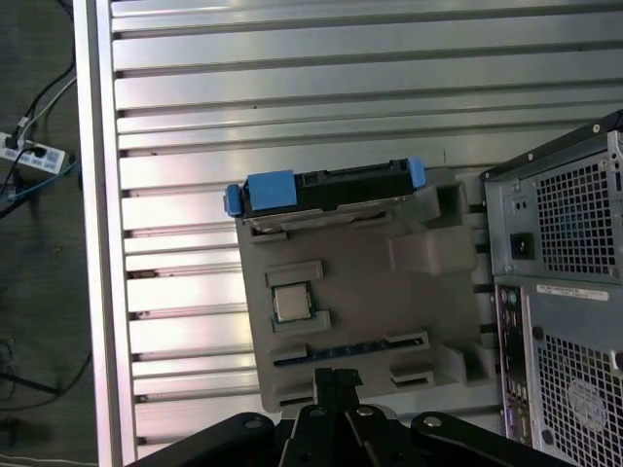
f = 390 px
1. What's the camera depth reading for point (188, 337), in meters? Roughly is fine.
Roughly 0.37 m
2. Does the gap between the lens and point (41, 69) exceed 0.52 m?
Yes
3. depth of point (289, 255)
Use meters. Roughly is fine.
Roughly 0.37 m
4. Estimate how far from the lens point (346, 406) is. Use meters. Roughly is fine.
Roughly 0.13 m
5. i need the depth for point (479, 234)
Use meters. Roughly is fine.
Roughly 0.38 m
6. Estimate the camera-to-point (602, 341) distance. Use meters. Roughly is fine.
Roughly 0.24 m
